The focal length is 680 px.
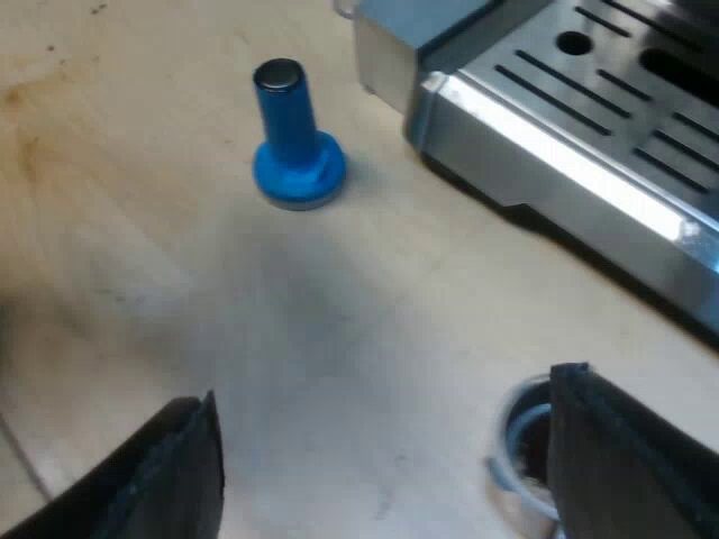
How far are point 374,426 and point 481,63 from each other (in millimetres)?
184

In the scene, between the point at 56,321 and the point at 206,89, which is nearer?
the point at 56,321

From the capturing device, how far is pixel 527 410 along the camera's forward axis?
26.8cm

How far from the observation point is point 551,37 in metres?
0.348

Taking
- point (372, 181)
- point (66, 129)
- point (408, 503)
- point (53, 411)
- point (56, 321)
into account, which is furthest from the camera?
point (66, 129)

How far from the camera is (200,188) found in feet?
1.241

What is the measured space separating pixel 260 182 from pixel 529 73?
147 millimetres

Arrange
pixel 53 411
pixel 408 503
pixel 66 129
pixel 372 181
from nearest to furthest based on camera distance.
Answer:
pixel 408 503 < pixel 53 411 < pixel 372 181 < pixel 66 129

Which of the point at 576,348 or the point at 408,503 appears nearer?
the point at 408,503

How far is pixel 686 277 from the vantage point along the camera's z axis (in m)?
0.284

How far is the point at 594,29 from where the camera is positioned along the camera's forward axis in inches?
13.76

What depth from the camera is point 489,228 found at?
0.354 meters

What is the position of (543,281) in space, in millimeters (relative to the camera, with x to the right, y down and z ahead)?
(84, 0, 335)

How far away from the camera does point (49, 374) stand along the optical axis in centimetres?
31.9

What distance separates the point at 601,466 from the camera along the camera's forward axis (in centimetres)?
9.5

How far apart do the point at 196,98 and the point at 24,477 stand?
0.235m

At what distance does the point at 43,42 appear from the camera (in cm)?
45.4

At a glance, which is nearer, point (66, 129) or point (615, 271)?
point (615, 271)

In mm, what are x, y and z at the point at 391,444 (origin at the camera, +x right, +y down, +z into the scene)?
(9, 69, 293)

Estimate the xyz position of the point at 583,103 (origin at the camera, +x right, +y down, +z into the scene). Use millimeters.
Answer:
(99, -83, 321)

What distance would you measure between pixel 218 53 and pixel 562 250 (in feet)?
0.828

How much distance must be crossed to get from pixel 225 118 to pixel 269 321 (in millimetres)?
145

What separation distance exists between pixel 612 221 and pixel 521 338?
6.6 cm
